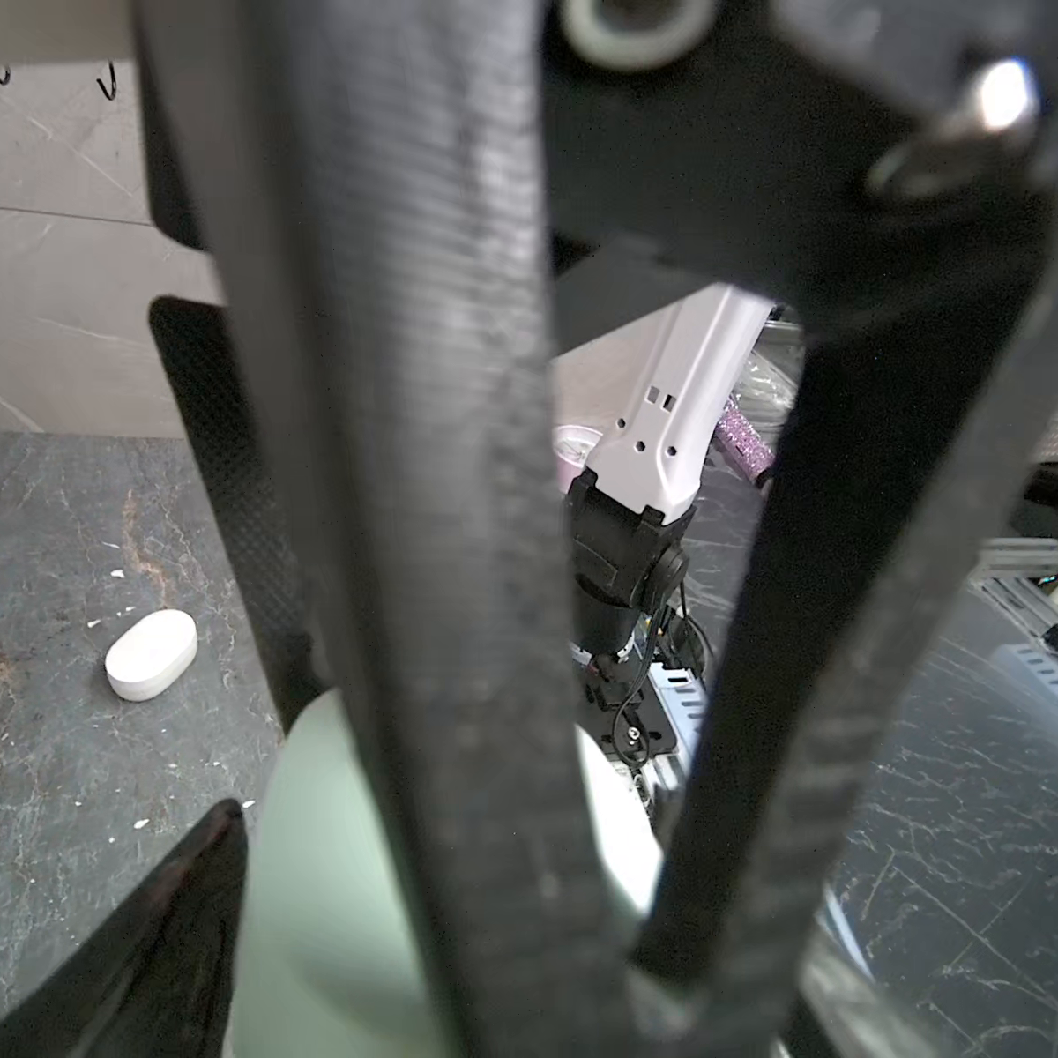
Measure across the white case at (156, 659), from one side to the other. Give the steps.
Physical size: about 4.6 cm
Edges: (129, 629), (175, 680)
Size in pixels = sqrt((175 - 129)^2 + (680 - 629)^2) = 69 px
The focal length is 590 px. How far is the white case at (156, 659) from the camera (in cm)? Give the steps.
Distance from the camera = focal length * physical size / size in pixels = 590 * 4.6 / 69 = 39.3 cm
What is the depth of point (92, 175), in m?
0.515
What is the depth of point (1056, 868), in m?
0.398
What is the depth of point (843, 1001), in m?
0.061
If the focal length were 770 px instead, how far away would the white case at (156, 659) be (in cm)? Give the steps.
Distance from the camera = focal length * physical size / size in pixels = 770 * 4.6 / 69 = 51.3 cm
